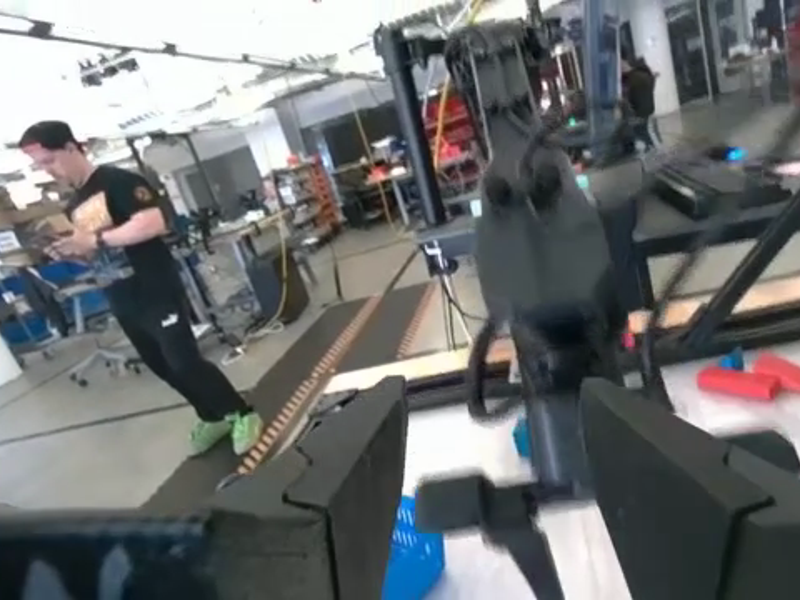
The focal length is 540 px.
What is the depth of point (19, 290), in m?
4.51
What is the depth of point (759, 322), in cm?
64.7
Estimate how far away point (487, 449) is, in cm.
60.2
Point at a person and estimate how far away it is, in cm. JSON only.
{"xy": [134, 285], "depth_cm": 230.6}
